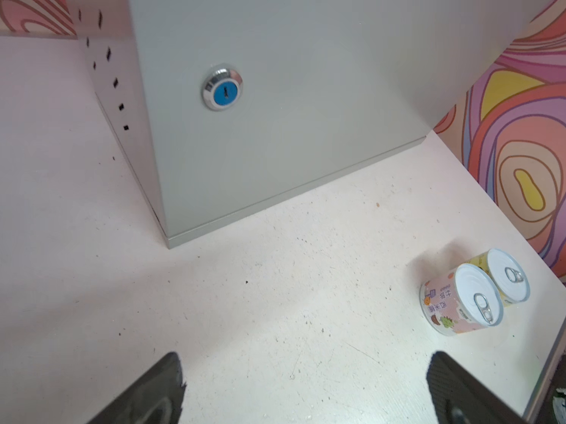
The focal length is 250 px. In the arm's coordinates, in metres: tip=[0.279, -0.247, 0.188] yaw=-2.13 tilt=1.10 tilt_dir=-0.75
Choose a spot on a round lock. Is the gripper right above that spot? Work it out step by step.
Round lock: at (223, 84)
Where the gripper would land: (232, 394)
Gap right in the picture ≈ -0.053 m
Gap up in the picture ≈ 0.138 m
Picture right, in the arm's axes = (cos(yaw), sin(yaw)) = (cos(-2.13), sin(-2.13)) = (-0.531, -0.848)
Picture up, in the arm's axes = (-sin(yaw), cos(yaw)) = (0.848, -0.531)
Move = gap right * picture right + gap up * picture up = -0.053 * (-0.531, -0.848) + 0.138 * (0.848, -0.531) = (0.145, -0.028) m
New position = tip + move = (0.279, -0.247) + (0.145, -0.028) = (0.424, -0.275) m
Distance to move = sqrt(0.145^2 + (-0.028)^2) = 0.148 m
Lined up (within 0.02 m)? 0.148 >= 0.02, so no
